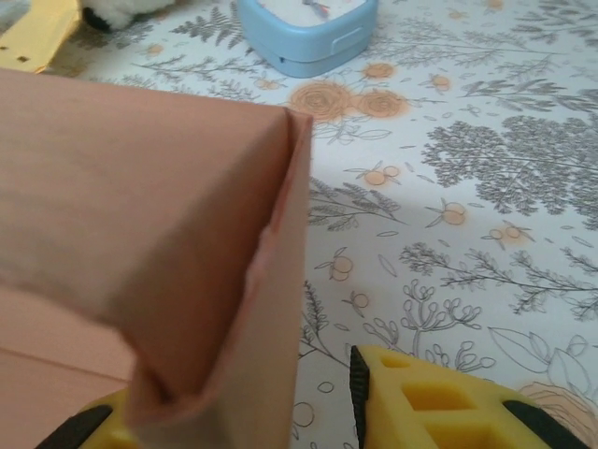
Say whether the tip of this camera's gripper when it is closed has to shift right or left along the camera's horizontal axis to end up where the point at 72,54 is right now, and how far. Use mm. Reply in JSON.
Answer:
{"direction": "left", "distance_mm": 193}

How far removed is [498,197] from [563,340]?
0.079 meters

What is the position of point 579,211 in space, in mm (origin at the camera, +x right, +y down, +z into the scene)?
(149, -7, 193)

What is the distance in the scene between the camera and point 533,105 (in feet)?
0.797

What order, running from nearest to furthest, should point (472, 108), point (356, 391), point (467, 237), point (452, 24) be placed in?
1. point (356, 391)
2. point (467, 237)
3. point (472, 108)
4. point (452, 24)

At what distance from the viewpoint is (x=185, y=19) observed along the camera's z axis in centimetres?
32.7

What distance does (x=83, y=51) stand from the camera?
303 mm

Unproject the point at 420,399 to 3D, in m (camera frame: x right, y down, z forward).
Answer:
(0.023, 0.034, 0.071)

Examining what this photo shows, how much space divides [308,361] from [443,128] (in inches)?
6.61

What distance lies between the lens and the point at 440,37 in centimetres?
29.4

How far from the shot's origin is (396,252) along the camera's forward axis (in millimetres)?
184

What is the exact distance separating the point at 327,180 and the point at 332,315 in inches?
3.22

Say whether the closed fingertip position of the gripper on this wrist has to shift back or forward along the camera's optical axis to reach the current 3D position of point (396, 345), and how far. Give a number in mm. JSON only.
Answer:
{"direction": "forward", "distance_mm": 65}

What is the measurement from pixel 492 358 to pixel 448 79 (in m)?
0.197

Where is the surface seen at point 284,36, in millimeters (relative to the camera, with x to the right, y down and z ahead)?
(-11, -125, 242)

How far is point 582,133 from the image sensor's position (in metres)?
0.226

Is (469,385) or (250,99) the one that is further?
(250,99)

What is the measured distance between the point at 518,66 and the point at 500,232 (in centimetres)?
15.6

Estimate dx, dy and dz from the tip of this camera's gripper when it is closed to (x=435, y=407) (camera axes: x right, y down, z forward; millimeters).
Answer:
(25, 1, -21)

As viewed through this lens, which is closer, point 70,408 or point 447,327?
point 70,408

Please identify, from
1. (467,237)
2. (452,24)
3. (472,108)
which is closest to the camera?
(467,237)

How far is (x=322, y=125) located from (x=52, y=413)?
0.660 feet

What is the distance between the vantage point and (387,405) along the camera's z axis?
6.2 cm

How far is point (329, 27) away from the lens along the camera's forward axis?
0.239 m

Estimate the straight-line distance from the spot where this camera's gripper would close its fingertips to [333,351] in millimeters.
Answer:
68

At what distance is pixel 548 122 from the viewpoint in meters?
0.233

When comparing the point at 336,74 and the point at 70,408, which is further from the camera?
the point at 336,74
